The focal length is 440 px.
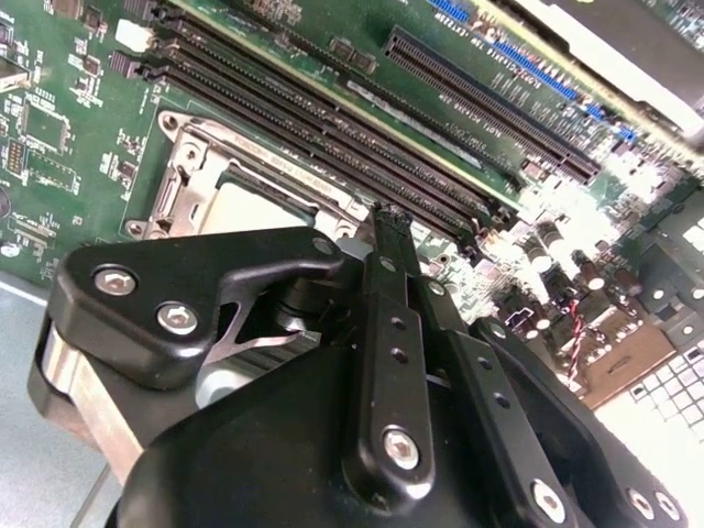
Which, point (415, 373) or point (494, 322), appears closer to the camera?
point (415, 373)

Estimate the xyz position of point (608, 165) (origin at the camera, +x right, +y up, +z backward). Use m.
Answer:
(0.099, 0.037, -0.165)

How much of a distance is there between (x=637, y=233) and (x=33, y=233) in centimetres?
27.2

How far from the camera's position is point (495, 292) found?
0.202m

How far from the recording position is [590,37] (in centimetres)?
8.2

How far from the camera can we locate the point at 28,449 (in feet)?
0.565

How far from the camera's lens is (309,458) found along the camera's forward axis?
6.3 cm

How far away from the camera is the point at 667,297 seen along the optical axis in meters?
0.180

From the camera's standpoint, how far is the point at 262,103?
158 mm

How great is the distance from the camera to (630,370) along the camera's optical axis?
180mm

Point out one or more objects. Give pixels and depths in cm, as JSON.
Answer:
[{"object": "cover", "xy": [193, 177], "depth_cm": 17.3}]

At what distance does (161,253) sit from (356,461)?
0.053 meters

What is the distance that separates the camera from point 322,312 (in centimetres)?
11.1

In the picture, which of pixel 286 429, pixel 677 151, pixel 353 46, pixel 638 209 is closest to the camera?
pixel 286 429

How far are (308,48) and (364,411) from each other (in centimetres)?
12.4

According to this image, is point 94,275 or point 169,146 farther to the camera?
point 169,146

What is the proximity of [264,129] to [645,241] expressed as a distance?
0.536 ft

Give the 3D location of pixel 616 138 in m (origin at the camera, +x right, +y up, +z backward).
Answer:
(0.098, 0.046, -0.159)
